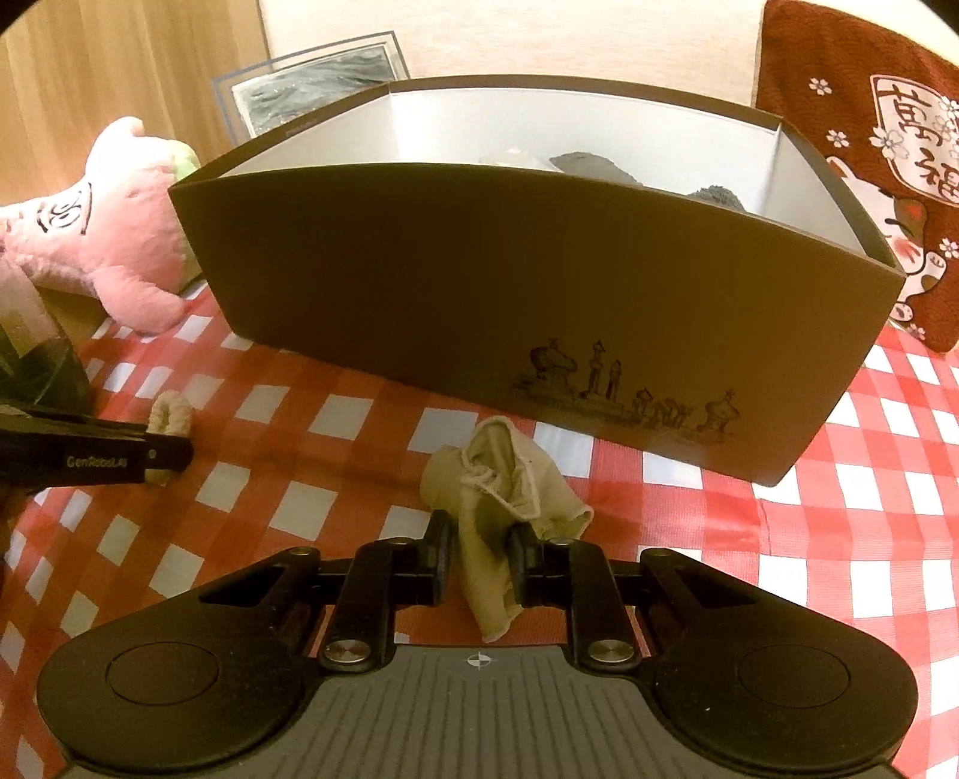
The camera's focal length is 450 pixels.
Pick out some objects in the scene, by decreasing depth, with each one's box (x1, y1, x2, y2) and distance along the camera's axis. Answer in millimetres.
- framed picture: [213, 31, 409, 145], 332 mm
- dark gray cloth: [550, 152, 641, 186], 277 mm
- brown box: [171, 76, 903, 485], 122 mm

